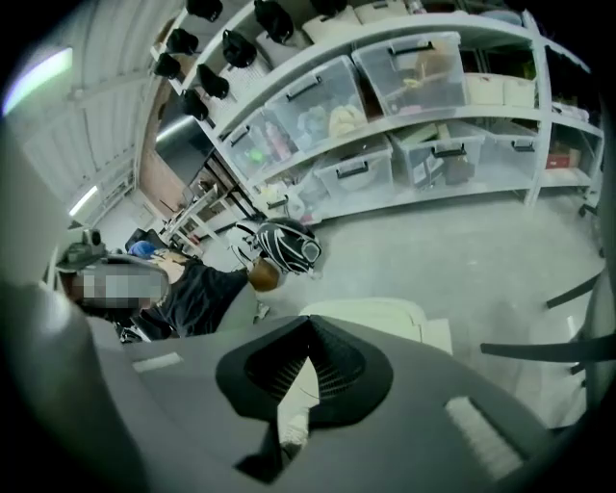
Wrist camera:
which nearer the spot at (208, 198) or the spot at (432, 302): the spot at (432, 302)
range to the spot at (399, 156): 0.620 m
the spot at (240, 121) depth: 0.717 m
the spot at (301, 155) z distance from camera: 0.719 m
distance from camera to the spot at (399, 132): 0.663 m
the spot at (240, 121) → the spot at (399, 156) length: 0.979 m
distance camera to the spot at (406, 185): 0.718 m
